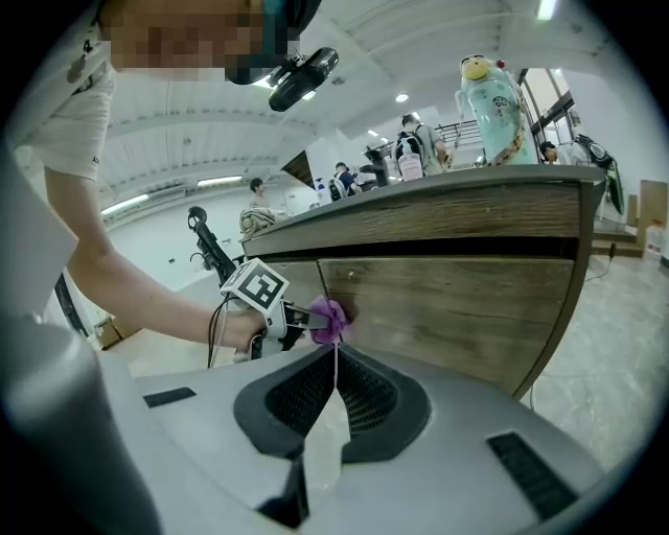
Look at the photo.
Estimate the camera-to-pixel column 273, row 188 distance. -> 5.03 m
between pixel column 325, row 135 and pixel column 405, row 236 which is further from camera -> pixel column 325, row 135
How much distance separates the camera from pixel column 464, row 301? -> 0.16 m
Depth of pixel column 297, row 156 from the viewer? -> 3.74 m
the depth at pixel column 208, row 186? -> 3.58 m
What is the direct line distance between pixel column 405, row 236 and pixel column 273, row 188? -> 6.01 m
